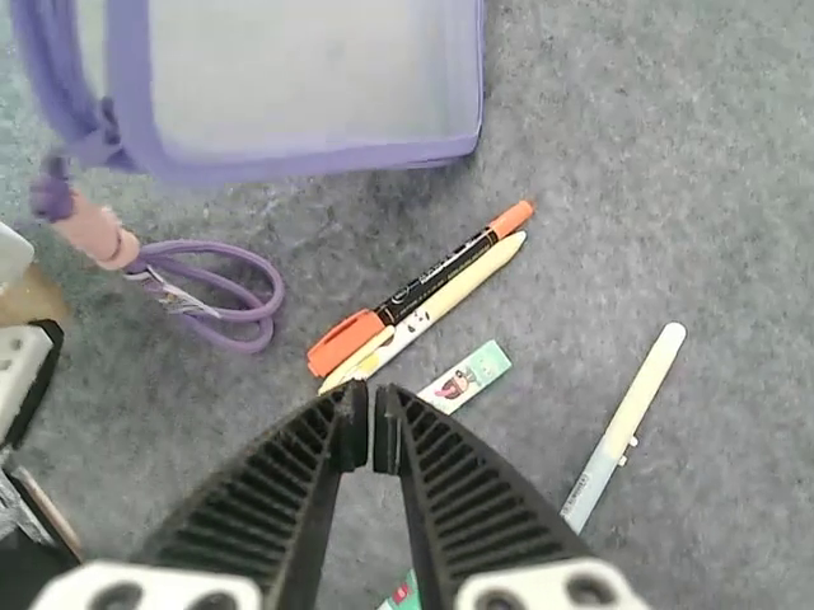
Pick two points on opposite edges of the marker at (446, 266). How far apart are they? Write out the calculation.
Actual size ≈ 14.2 cm
Edges: (309, 366), (532, 205)
Size in pixels = √((532 − 309)² + (366 − 205)²) = 275 px
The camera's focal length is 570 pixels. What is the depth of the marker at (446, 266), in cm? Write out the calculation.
Distance from the camera = focal length × actual size ÷ size in pixels = 570 × 14.2 ÷ 275 = 29.4 cm
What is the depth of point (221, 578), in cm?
7.5
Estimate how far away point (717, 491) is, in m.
0.302
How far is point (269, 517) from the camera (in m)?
0.090
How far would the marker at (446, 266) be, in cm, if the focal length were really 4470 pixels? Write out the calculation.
Distance from the camera = focal length × actual size ÷ size in pixels = 4470 × 14.2 ÷ 275 = 230.8 cm
